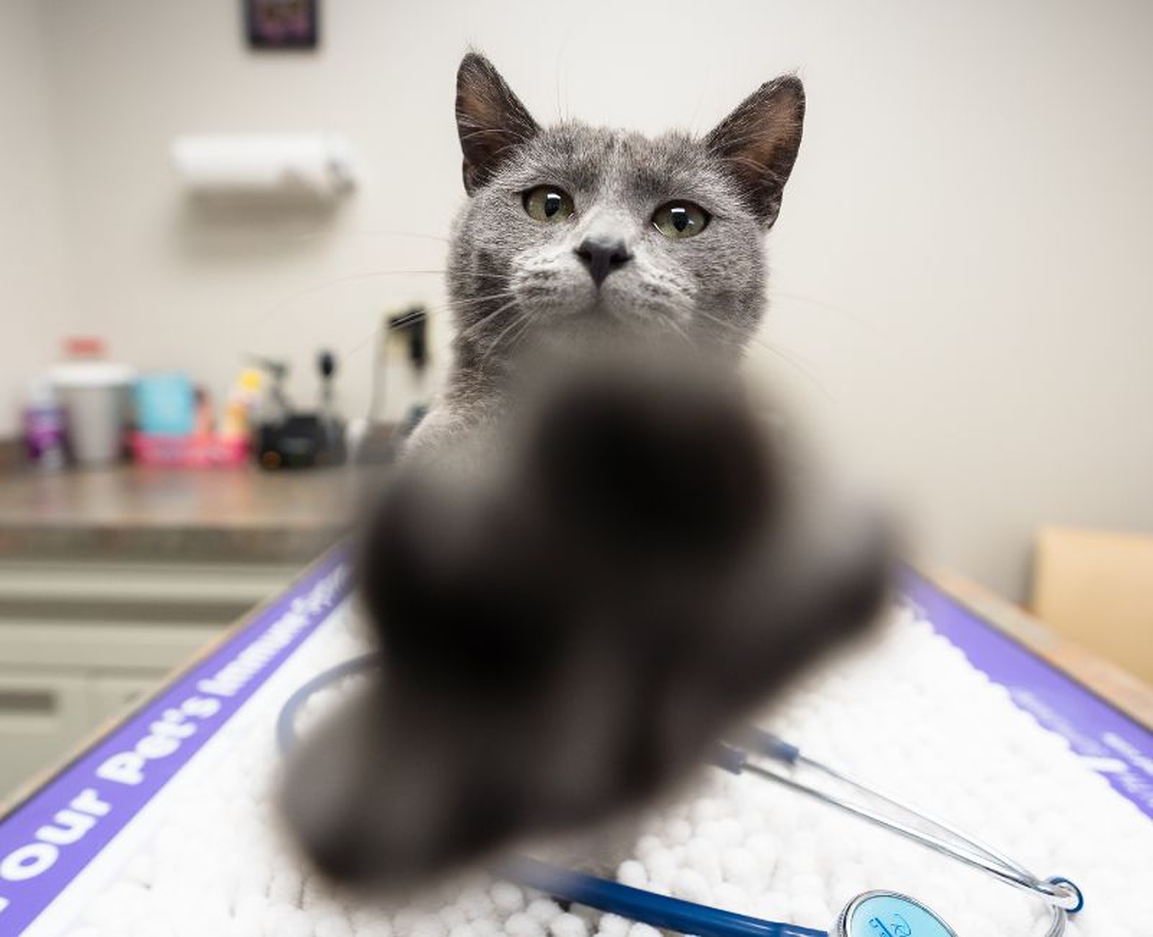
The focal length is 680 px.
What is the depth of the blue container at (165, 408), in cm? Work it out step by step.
Opposite edges: (134, 404), (196, 404)
True size ≈ 10.6 cm
Apparent size = 196 - 134 = 62 px
Depth = focal length * true size / apparent size = 680 * 10.6 / 62 = 116.3 cm
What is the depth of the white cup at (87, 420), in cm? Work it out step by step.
Opposite edges: (91, 360), (91, 467)
True size ≈ 19.1 cm
Apparent size = 467 - 360 = 107 px
Depth = focal length * true size / apparent size = 680 * 19.1 / 107 = 121.4 cm
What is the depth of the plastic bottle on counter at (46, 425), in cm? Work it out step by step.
Opposite edges: (37, 380), (47, 470)
True size ≈ 16.6 cm
Apparent size = sqrt((47 - 37)^2 + (470 - 380)^2) = 91 px
Depth = focal length * true size / apparent size = 680 * 16.6 / 91 = 124.0 cm
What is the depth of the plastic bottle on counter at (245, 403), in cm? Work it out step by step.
Opposite edges: (255, 366), (229, 440)
True size ≈ 13.2 cm
Apparent size = sqrt((255 - 229)^2 + (440 - 366)^2) = 78 px
Depth = focal length * true size / apparent size = 680 * 13.2 / 78 = 115.1 cm
